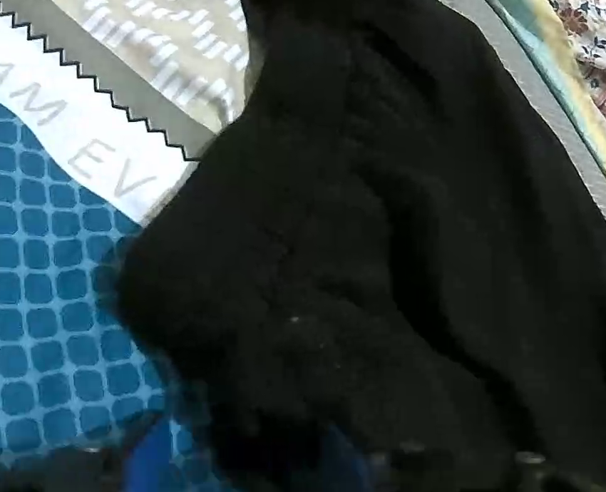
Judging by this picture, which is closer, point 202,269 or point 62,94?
point 202,269

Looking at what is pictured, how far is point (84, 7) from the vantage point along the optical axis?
0.698ft

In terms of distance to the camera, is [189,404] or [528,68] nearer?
[189,404]

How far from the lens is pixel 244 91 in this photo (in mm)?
244

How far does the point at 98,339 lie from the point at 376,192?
120 mm

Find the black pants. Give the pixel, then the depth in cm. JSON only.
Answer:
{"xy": [387, 208], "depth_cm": 21.1}

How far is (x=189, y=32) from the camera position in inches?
9.45

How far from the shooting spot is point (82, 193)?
6.99 inches

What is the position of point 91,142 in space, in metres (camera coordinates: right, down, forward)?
(-0.079, -0.041, 0.188)

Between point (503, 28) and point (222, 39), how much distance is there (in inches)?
17.16

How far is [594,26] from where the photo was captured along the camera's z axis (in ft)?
1.93

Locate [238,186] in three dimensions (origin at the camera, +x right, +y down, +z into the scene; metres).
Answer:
(-0.022, -0.021, 0.182)

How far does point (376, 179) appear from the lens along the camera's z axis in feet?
0.69

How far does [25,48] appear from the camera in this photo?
18.8cm

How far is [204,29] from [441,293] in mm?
169

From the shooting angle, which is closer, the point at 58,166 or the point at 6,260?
the point at 6,260

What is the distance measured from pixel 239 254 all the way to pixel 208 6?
0.16m

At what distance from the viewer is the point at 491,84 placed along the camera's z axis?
0.851 feet
